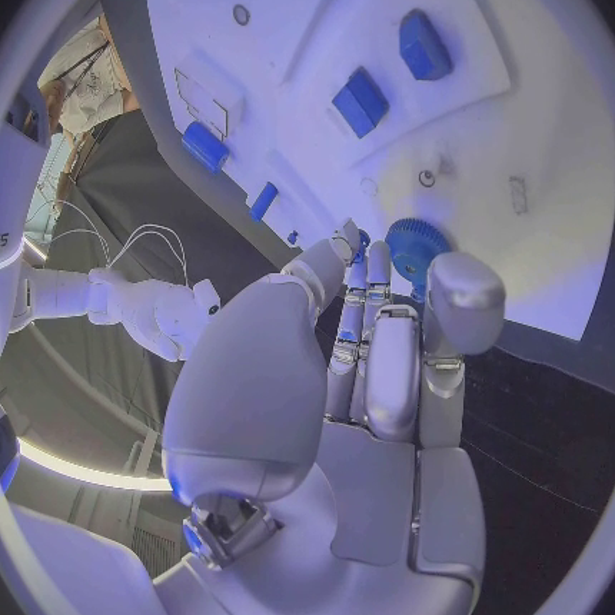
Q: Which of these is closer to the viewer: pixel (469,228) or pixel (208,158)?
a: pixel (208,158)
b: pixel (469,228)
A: b
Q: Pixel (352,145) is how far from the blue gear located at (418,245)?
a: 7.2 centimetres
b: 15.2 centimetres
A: a
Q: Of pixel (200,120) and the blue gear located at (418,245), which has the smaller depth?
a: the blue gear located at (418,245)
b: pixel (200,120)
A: a
